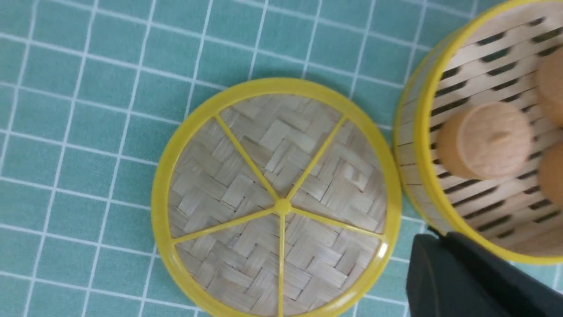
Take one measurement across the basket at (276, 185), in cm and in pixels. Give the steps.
Actual span ≈ 22.1 cm
Edges: (152, 198), (400, 196)
Span in pixels = √((400 − 152)² + (198 − 196)²) = 248 px
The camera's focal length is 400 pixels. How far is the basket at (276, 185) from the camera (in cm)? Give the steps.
Distance from the camera = focal length × actual span / span in pixels = 400 × 22.1 / 248 = 35.6 cm
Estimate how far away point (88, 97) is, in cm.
36.0
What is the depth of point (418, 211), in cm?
37.1
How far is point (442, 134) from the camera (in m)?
0.336
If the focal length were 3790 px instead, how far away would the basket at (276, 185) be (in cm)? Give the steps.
Distance from the camera = focal length × actual span / span in pixels = 3790 × 22.1 / 248 = 337.7 cm
